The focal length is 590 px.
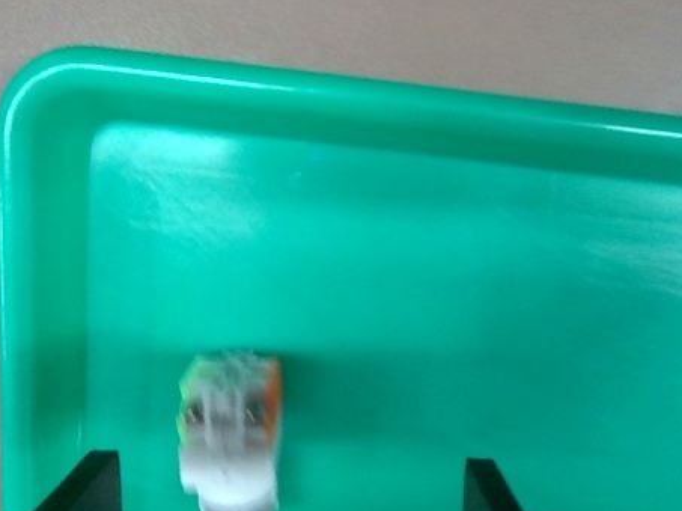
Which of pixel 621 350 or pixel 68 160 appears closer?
pixel 68 160

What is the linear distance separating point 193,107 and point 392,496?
0.16 metres

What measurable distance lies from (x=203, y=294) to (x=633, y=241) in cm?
15.5

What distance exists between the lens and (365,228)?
206 mm

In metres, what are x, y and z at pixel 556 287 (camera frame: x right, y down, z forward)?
(0.078, 0.011, 0.212)

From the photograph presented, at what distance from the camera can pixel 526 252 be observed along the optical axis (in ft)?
0.69

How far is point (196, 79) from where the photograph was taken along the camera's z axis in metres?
0.17

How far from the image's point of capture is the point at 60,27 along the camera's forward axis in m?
0.19

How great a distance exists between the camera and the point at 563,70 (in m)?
0.20

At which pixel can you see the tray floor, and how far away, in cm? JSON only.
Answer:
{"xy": [446, 281], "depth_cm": 21.1}

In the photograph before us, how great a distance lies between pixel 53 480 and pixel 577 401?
0.20 meters

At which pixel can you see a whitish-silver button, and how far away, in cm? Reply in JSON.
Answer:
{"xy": [232, 446], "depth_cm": 18.2}

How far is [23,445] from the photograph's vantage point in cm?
19.7

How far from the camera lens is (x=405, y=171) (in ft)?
0.66

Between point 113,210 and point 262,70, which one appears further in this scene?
point 113,210

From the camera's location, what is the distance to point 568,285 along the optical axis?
21.2 cm

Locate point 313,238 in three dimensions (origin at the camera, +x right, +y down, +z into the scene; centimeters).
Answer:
(-1.0, -0.6, 20.7)

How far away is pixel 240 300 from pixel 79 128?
0.08 meters

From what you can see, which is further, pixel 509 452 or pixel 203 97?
pixel 509 452
